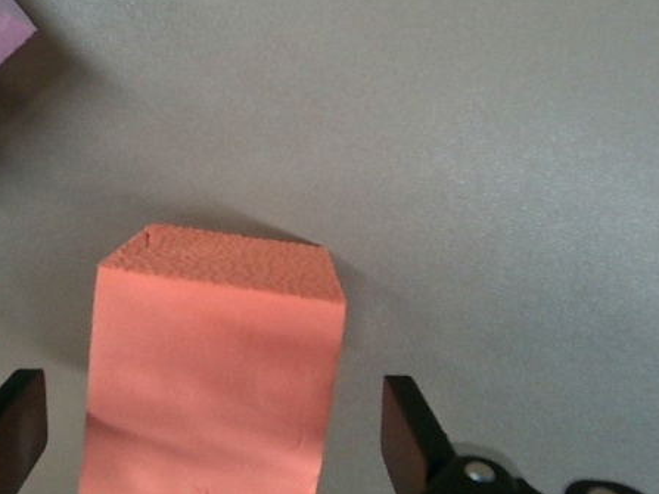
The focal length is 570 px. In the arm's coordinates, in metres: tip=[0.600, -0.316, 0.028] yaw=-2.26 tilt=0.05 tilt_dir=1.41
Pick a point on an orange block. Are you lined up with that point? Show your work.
Orange block: at (208, 395)
Where the gripper would land: (214, 403)
Error right in the image ≈ 0.002 m
Error up in the image ≈ 0.015 m
Image right, in the arm's axes = (cos(yaw), sin(yaw)) = (cos(-2.26), sin(-2.26)) = (-0.636, -0.772)
Image up, in the arm's axes = (-sin(yaw), cos(yaw)) = (0.772, -0.636)
Move = error right × image right + error up × image up = 0.002 × (-0.636, -0.772) + 0.015 × (0.772, -0.636) = (0.010, -0.011) m
Goal = tip + move = (0.600, -0.316) + (0.010, -0.011) = (0.610, -0.327) m
Distance to move = √(0.010² + (-0.011)²) = 0.015 m
Lined up (within 0.02 m)? 0.015 < 0.02, so yes
